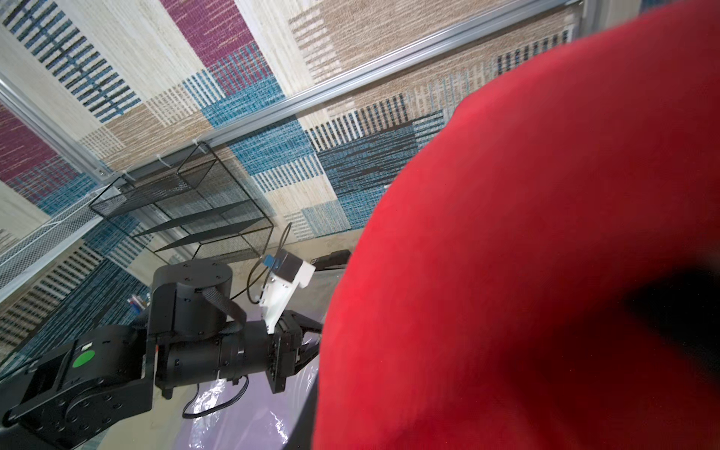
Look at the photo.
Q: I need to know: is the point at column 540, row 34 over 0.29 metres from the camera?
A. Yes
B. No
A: A.
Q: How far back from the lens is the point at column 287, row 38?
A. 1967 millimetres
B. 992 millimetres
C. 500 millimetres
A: C.
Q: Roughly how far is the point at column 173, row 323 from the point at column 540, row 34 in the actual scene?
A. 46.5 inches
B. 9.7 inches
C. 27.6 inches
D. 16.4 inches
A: C.
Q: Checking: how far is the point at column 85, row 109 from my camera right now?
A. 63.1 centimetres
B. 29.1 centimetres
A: A.
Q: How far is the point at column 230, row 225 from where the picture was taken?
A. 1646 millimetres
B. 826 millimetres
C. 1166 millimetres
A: B.
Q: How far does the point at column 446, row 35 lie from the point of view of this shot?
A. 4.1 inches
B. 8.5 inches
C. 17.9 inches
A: C.
